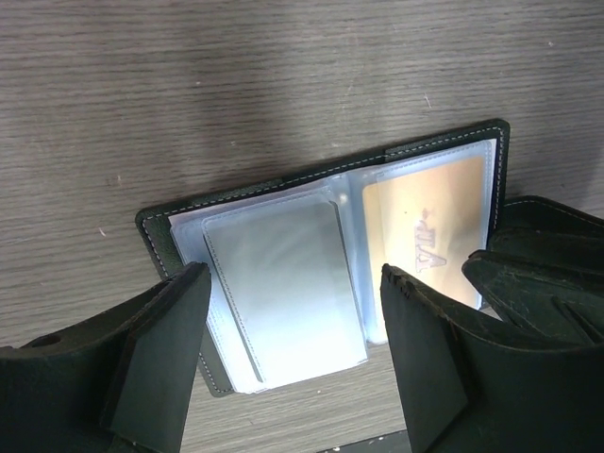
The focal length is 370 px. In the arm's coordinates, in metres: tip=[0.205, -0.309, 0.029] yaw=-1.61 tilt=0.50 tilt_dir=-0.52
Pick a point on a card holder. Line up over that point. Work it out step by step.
Card holder: at (296, 245)
Where the gripper would land: (289, 263)
Error right in the picture ≈ 0.003 m
Error up in the picture ≈ 0.008 m
Picture right, in the arm's axes = (cos(yaw), sin(yaw)) = (cos(-1.61), sin(-1.61)) = (-0.039, -0.999)
Picture up, in the arm's axes = (-sin(yaw), cos(yaw)) = (0.999, -0.039)
Move = error right × picture right + error up × picture up = 0.003 × (-0.039, -0.999) + 0.008 × (0.999, -0.039) = (0.008, -0.003) m
Goal = tip + move = (0.205, -0.309) + (0.008, -0.003) = (0.213, -0.312) m
Length of the move = √(0.008² + (-0.003)²) = 0.009 m
Lined up before the move (within 0.02 m)? 0.009 < 0.02, so yes
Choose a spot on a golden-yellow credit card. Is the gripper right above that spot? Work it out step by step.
Golden-yellow credit card: at (425, 214)
Where the gripper would land: (289, 263)
Error right in the picture ≈ 0.060 m
Error up in the picture ≈ 0.017 m
Picture right, in the arm's axes = (cos(yaw), sin(yaw)) = (cos(-1.61), sin(-1.61)) = (-0.039, -0.999)
Picture up, in the arm's axes = (-sin(yaw), cos(yaw)) = (0.999, -0.039)
Move = error right × picture right + error up × picture up = 0.060 × (-0.039, -0.999) + 0.017 × (0.999, -0.039) = (0.015, -0.061) m
Goal = tip + move = (0.205, -0.309) + (0.015, -0.061) = (0.220, -0.370) m
Length of the move = √(0.015² + (-0.061)²) = 0.063 m
Lined up (within 0.02 m)? 0.063 ≥ 0.02, so no
